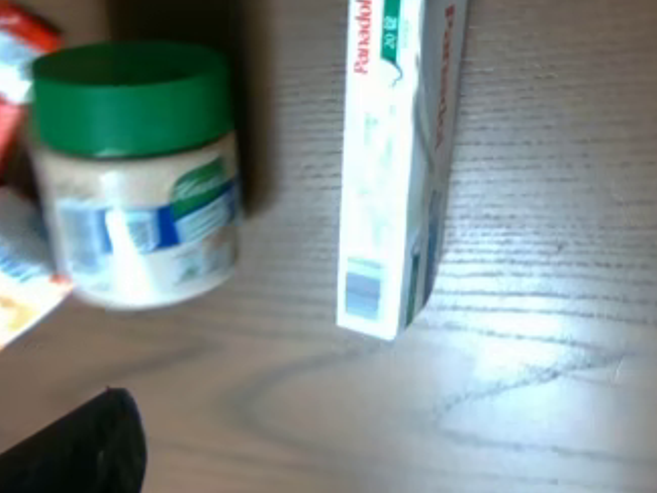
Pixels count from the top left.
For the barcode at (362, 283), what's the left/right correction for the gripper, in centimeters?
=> left 2.1 cm
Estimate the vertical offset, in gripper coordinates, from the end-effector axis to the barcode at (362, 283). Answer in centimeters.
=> down 4.9 cm
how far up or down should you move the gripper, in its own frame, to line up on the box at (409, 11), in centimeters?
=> up 4.3 cm
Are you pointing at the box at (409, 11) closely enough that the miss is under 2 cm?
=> no
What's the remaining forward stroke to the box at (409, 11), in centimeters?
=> 11.6 cm
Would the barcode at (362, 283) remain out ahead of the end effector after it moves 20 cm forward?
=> no
